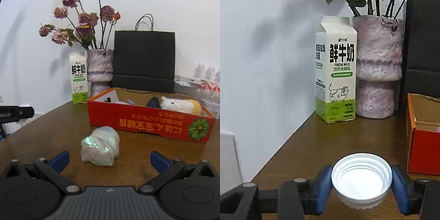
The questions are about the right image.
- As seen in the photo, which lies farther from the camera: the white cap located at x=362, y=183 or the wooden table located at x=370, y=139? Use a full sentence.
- Comparing how far the white cap located at x=362, y=183 and the wooden table located at x=370, y=139 are from the camera, the farther is the wooden table.
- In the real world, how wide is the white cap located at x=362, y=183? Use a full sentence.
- In reality, the white cap located at x=362, y=183 is 3.4 cm wide.
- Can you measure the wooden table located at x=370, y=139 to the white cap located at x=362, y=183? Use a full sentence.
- The white cap located at x=362, y=183 lies at a distance from the wooden table located at x=370, y=139 of about 32.7 cm.
